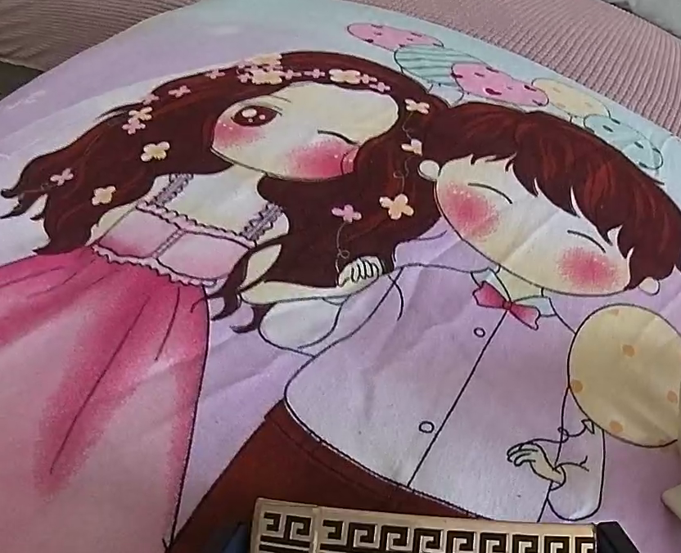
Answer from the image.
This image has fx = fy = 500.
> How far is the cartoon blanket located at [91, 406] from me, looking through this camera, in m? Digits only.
0.130
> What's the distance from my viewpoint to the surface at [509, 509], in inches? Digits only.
4.8
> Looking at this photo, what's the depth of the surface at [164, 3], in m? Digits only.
0.546
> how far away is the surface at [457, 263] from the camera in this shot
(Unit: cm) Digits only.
18.5
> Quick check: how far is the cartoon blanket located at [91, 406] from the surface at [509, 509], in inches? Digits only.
4.9
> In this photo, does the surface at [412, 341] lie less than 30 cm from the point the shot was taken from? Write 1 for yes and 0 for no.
1
